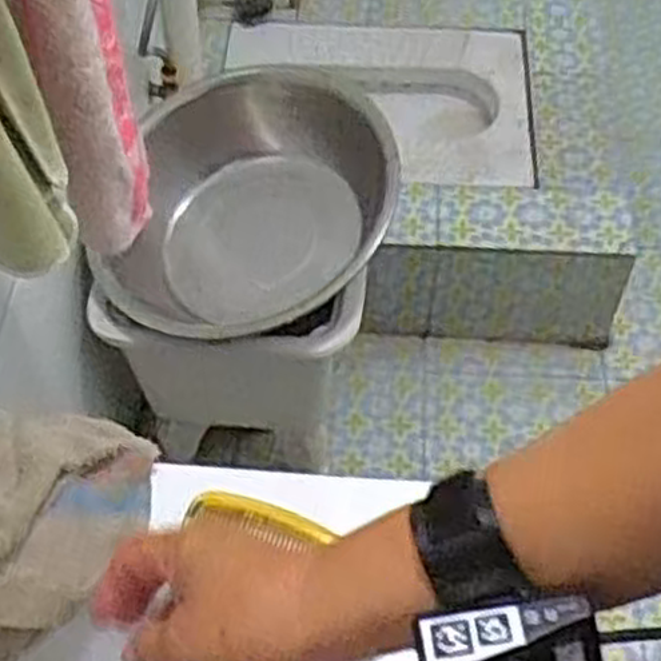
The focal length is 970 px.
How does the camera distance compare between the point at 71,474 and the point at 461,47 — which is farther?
the point at 461,47

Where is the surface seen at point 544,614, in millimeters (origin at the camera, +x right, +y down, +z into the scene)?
(81, 108, 376)

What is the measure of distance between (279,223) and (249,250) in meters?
0.05

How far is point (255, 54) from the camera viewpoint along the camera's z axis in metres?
1.74

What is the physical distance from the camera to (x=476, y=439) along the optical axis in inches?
59.87

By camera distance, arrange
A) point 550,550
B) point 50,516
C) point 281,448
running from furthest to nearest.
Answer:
1. point 281,448
2. point 50,516
3. point 550,550

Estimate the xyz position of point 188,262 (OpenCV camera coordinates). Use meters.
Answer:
(-0.184, -0.089, 1.254)

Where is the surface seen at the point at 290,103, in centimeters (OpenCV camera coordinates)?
(-5.0, -28.4, 121.4)

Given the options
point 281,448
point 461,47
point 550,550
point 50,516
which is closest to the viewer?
point 550,550

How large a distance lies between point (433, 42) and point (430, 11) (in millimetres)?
64

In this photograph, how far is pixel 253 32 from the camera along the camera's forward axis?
172.3cm

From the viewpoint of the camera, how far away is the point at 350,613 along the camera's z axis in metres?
0.41

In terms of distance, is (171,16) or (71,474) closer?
(71,474)

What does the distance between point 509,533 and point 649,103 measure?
1.69 metres

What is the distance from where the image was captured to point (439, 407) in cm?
157.4

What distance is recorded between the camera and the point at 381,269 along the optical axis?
150.5cm

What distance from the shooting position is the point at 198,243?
4.119ft

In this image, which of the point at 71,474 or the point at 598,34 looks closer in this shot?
the point at 71,474

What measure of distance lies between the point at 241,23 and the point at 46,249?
1.24m

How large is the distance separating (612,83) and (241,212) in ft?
2.89

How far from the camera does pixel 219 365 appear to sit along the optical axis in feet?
4.80

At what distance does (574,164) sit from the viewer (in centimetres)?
157.3

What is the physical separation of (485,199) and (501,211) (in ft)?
0.12
